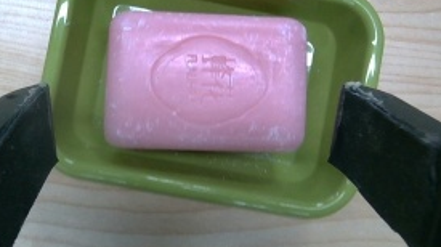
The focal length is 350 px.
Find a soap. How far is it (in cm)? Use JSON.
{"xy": [204, 82], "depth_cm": 12.3}
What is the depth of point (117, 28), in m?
0.13
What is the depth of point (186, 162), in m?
0.14
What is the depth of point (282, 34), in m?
0.13
